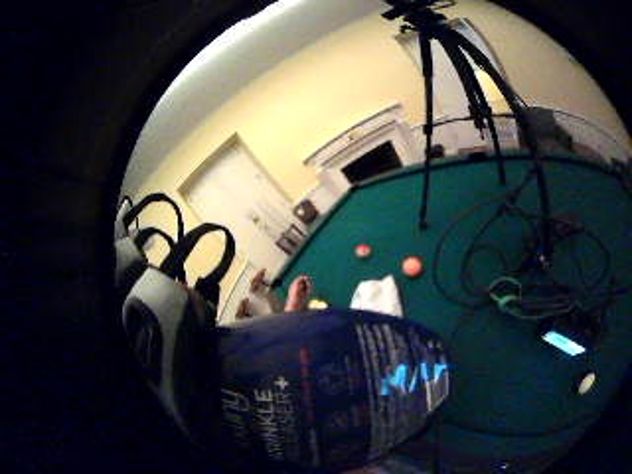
How far apart are the spot at pixel (506,253) and the spot at pixel (394,186) in real space, point to point?
Answer:
83.0 centimeters
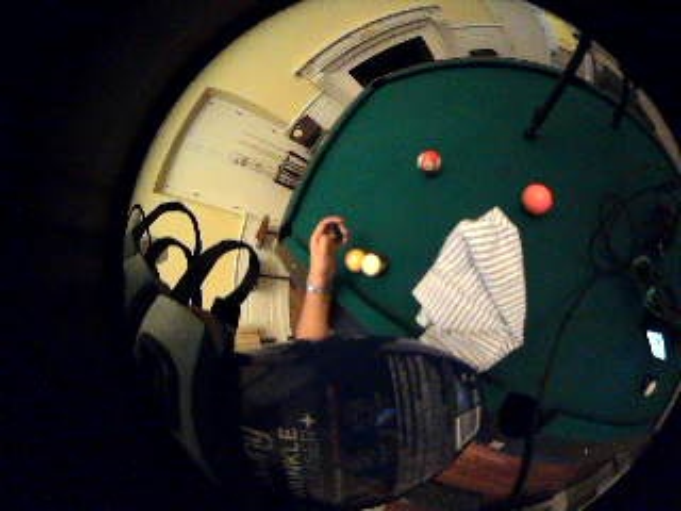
How far apart are the spot at pixel (537,269) and the spot at pixel (499,158) in real space, point to point?
Answer:
26.0 centimeters
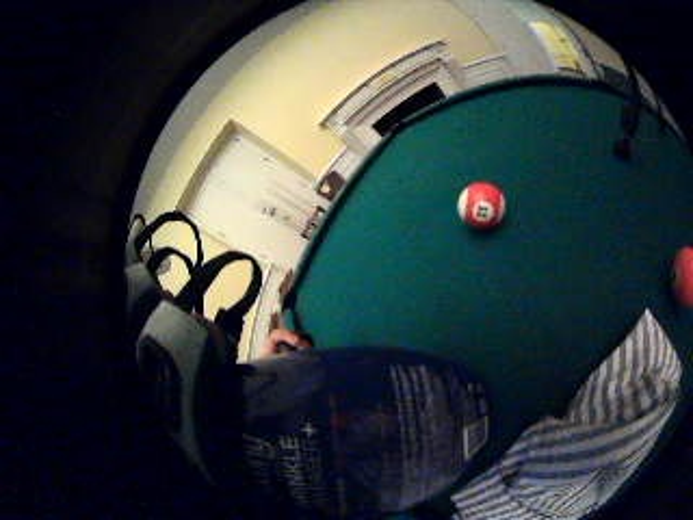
How far apart are the spot at pixel (338,289) and the spot at pixel (488,222) in real space, point to point?
Answer:
37.2 centimeters
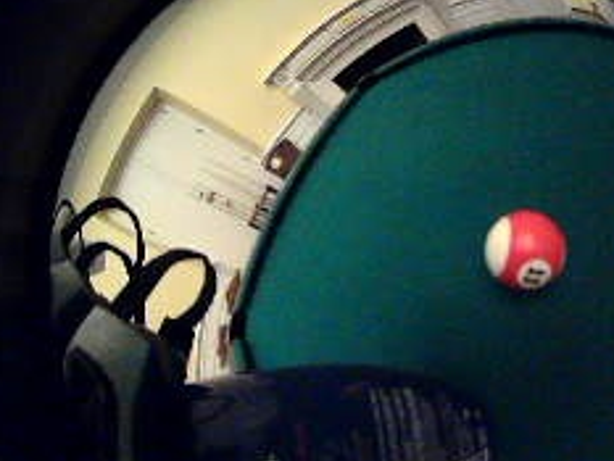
How far apart are the spot at pixel (507,264) and the spot at pixel (328,190) in real space, point to point?
Answer:
46.7 centimeters
